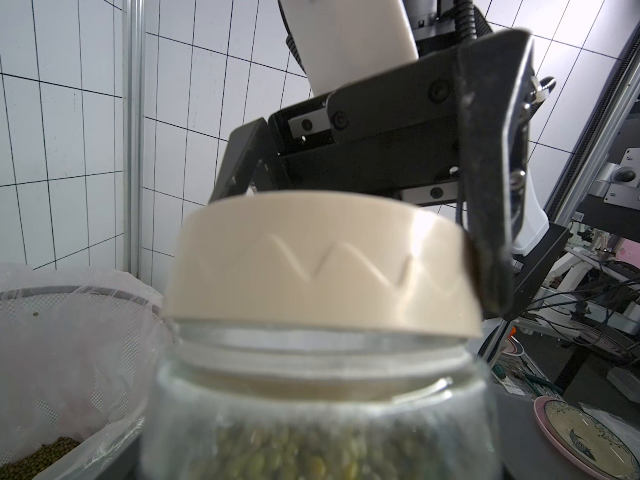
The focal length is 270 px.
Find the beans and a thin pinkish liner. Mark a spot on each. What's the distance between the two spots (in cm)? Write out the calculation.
Beans: at (292, 449), depth ~ 4.2 cm
Thin pinkish liner: at (42, 353), depth ~ 30.2 cm
Offset in the image plane ~ 31.5 cm
Depth offset = 30.2 - 4.2 = 26.0 cm
Total distance = sqrt(offset in the image plane**2 + depth offset**2) = sqrt(31.5**2 + 26.0**2) = 40.8 cm
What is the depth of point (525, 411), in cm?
67.1
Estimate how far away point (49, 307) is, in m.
0.299
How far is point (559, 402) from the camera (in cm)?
68.4
